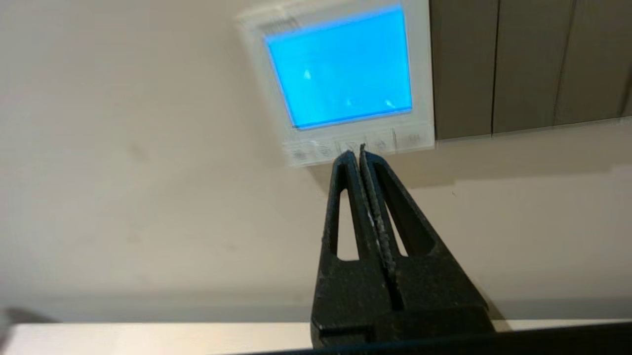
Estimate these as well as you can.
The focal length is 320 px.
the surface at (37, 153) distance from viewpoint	0.304 metres
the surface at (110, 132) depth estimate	0.277 metres
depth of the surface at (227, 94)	0.238 metres
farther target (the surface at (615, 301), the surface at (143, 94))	The surface at (615, 301)
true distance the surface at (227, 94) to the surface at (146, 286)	0.306 metres
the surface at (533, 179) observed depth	0.238 metres
